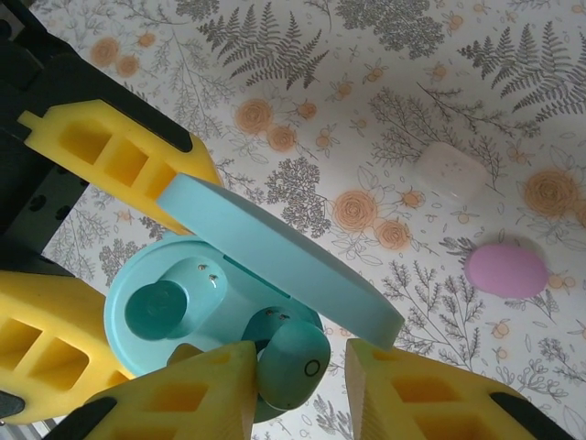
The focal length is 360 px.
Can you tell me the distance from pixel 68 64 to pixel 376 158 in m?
0.294

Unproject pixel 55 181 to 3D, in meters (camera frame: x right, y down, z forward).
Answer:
(-0.087, -0.014, 0.129)

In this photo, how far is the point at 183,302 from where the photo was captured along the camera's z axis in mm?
96

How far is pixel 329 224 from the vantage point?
344mm

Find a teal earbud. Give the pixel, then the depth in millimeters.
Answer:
(295,357), 84 millimeters

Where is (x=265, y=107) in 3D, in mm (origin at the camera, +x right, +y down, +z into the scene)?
(-32, -119, 380)

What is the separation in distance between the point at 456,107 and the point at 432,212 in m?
0.107

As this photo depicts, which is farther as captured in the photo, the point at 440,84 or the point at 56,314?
the point at 440,84

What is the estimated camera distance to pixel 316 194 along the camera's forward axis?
0.352 meters

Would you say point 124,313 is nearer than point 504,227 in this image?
Yes

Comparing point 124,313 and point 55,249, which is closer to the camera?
point 124,313

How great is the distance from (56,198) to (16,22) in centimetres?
5.9

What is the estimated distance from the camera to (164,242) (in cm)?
8.9

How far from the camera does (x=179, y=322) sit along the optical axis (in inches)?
3.70

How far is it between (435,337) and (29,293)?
30.1cm

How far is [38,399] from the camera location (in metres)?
0.084

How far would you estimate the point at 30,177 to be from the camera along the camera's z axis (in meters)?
0.120

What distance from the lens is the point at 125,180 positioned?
9.5 centimetres
